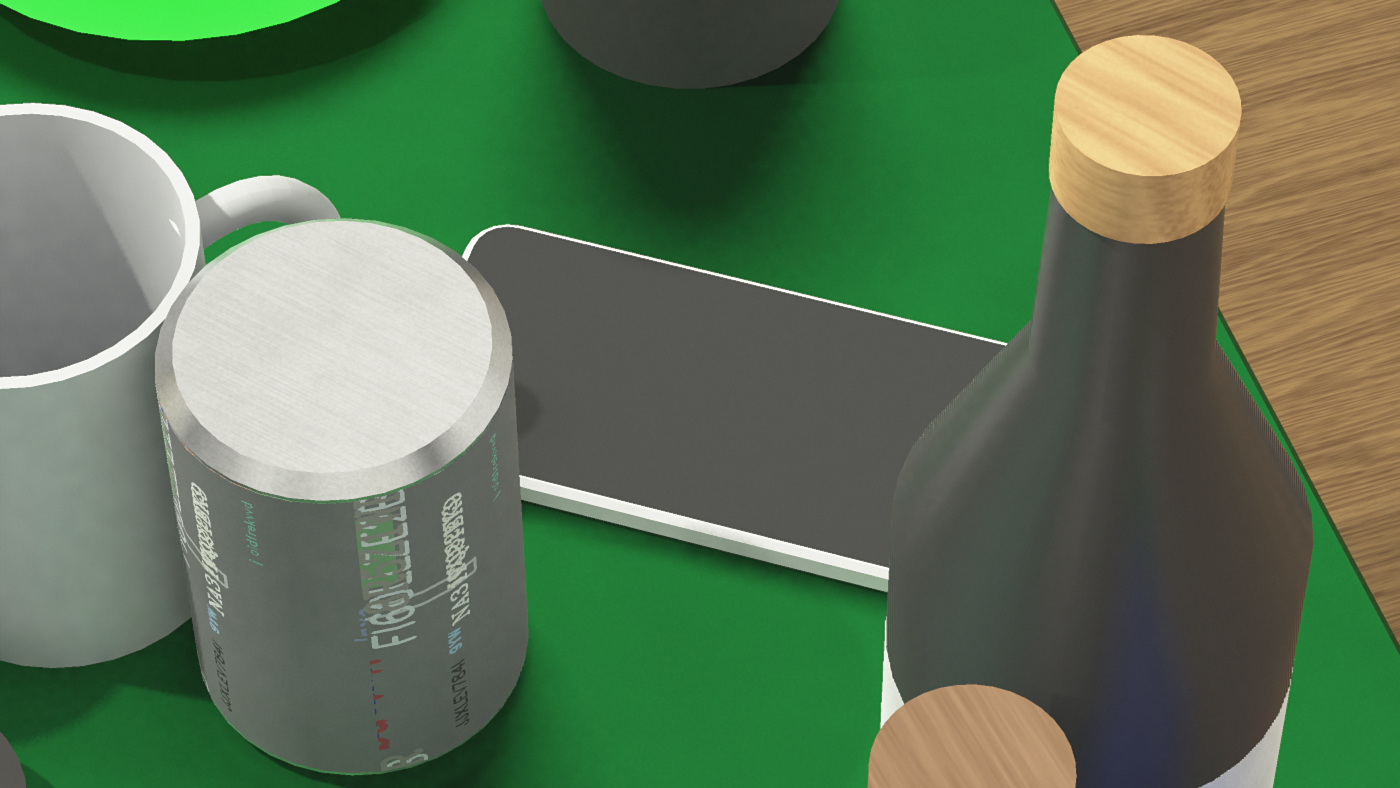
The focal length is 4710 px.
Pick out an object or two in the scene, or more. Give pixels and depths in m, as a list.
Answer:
- phone [715,401]: 1.090 m
- bottle [1115,464]: 0.803 m

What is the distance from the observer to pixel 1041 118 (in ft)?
3.78

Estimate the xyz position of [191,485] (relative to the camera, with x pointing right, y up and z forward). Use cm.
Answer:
(-10.5, -1.9, 97.2)

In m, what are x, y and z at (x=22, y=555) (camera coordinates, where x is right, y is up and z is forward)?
(-0.147, -0.035, 1.021)

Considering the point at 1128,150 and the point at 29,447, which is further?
the point at 29,447

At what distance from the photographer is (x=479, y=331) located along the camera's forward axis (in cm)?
97.4

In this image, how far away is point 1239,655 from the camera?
2.724 ft

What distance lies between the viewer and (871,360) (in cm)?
109.7

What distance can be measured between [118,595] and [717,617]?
134 millimetres

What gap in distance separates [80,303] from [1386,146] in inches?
41.84

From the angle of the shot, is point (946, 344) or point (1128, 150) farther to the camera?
point (946, 344)

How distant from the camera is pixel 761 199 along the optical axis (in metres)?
1.14

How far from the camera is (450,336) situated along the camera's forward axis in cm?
97.3

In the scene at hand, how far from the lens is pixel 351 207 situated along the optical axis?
1.14 meters

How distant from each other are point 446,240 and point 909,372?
0.12 m

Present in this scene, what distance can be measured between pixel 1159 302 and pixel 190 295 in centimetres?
27.3

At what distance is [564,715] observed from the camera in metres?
1.05
